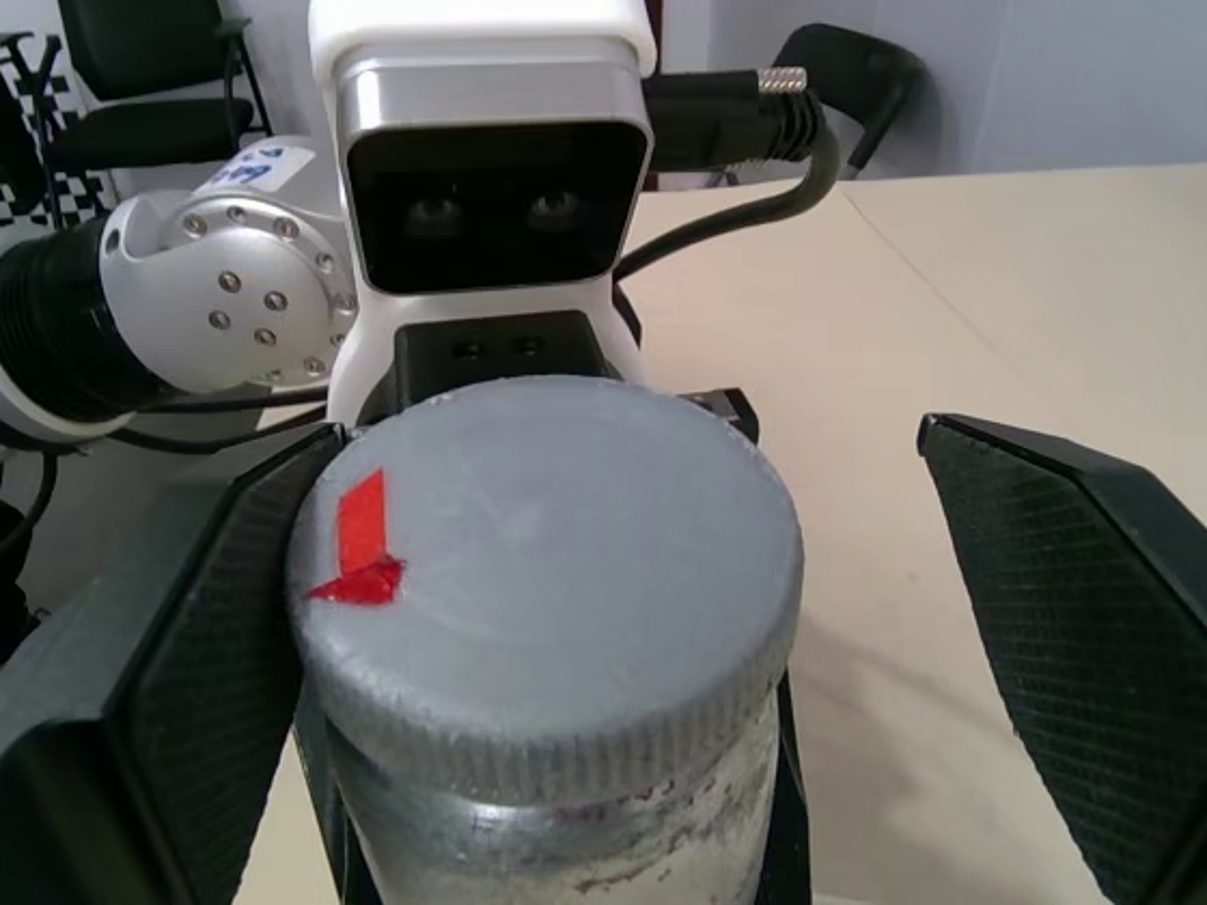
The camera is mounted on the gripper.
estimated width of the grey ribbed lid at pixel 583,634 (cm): 4.3
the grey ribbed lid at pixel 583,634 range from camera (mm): 66
